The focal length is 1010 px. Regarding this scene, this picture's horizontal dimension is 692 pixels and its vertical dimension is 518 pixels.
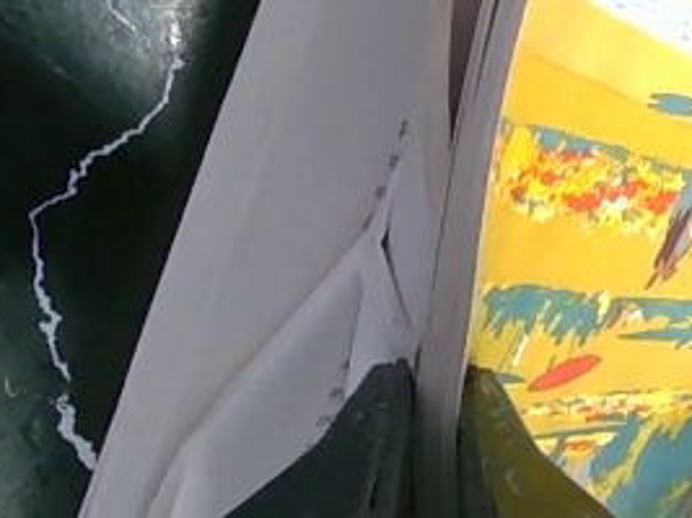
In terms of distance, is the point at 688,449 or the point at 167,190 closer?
the point at 167,190

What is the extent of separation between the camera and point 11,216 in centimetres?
15.2

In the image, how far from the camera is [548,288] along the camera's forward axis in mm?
159

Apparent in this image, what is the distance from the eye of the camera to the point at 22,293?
158 millimetres

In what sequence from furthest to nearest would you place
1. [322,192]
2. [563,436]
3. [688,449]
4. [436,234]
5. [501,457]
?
[688,449] → [563,436] → [322,192] → [436,234] → [501,457]

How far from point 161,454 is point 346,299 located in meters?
0.04

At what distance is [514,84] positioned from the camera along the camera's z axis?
13.7 cm

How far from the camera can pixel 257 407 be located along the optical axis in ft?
0.56

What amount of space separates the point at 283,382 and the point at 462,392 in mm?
47

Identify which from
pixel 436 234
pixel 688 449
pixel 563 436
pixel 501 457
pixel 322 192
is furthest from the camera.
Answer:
pixel 688 449

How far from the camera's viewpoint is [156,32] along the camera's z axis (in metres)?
0.15

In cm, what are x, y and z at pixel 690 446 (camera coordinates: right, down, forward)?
(7.4, 4.0, 21.1)

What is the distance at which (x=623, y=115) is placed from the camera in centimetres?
15.1

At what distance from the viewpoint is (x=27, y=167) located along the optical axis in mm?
150

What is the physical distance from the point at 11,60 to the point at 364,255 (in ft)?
0.19

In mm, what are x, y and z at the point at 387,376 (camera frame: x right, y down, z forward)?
(6, 16, 136)

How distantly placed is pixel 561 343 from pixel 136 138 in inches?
2.98

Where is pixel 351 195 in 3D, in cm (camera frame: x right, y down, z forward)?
(0.1, -1.0, 15.9)

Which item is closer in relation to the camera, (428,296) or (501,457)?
(501,457)

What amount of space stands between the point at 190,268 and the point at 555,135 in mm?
62

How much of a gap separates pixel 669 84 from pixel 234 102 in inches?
2.66

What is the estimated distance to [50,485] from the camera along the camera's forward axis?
0.17m
